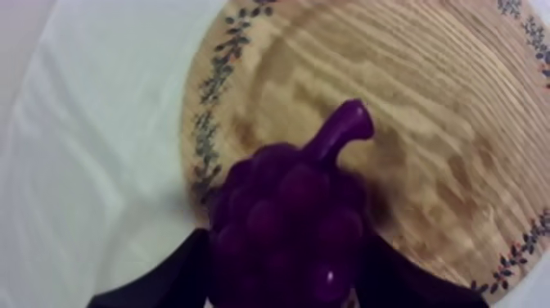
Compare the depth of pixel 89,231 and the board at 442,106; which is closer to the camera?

The board at 442,106.

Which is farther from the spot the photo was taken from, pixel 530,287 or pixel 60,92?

Pixel 60,92.

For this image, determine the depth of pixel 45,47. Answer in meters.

About 0.306 m.

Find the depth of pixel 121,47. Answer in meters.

About 0.289 m.

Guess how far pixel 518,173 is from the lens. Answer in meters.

About 0.198 m.

